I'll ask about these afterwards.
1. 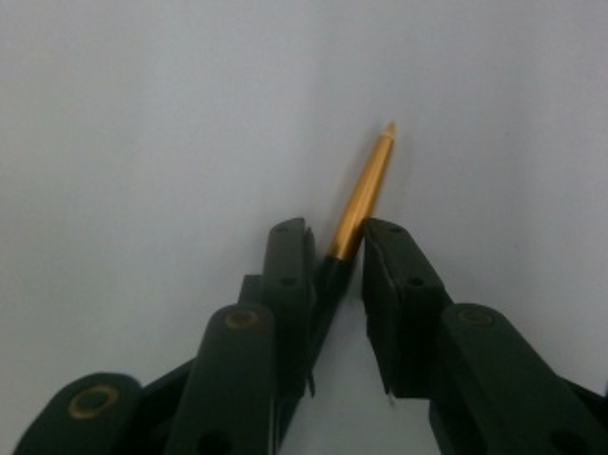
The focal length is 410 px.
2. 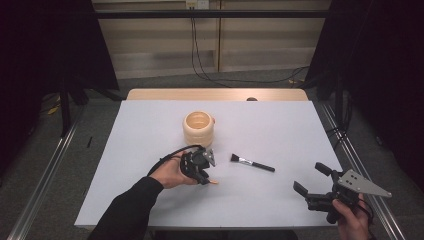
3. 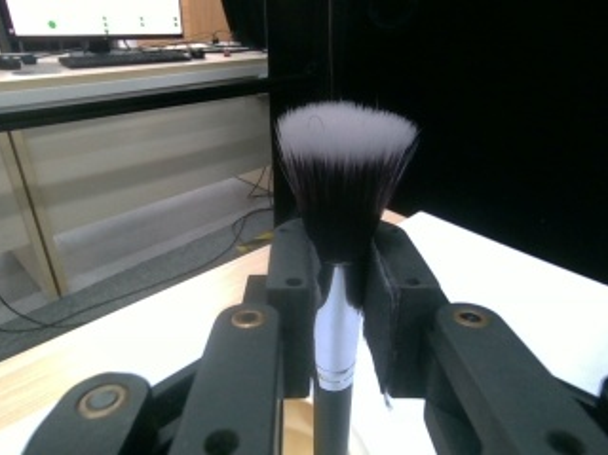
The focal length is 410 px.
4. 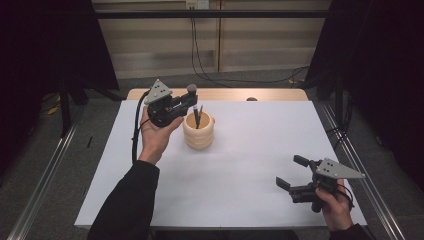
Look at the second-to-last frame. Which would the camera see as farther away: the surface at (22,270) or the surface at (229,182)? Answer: The surface at (229,182)
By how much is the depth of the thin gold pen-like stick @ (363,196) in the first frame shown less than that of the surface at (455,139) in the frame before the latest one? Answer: 43.0 in
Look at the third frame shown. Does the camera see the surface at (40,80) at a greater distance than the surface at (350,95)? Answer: No
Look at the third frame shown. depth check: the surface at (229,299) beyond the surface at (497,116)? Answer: No
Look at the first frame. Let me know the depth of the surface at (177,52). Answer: 4.4 in
